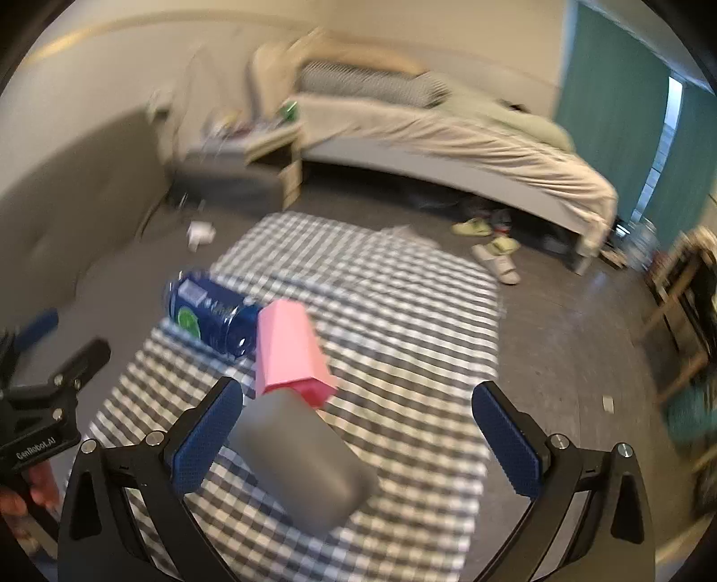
Say the depth of the point at [305, 144]. Answer in inches. Just the number. 53.2
I'd like to know the distance between the point at [416, 112] and the point at [149, 396]. Answer in inches. Just the number. 60.3
Straight-line distance, the point at [305, 144] to the point at [522, 363]? Answer in inches. Just the number. 59.2
From this vantage point, how far off is the point at [490, 308]? Answer in inches. Just the number. 13.8
